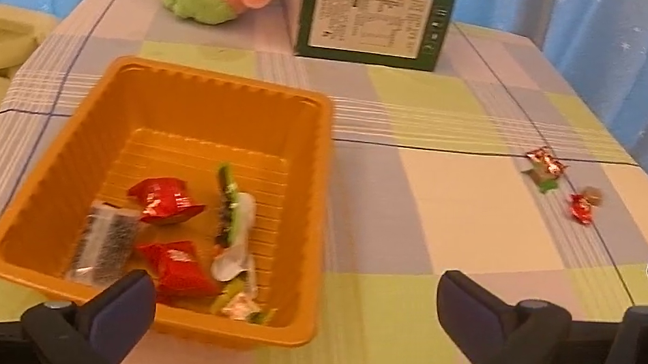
Could you estimate the x, y, z coordinates of the red candy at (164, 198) relative to the camera? I'd like them in mm, and the axes are x forward, y left, z up.
Answer: (378, 101, -34)
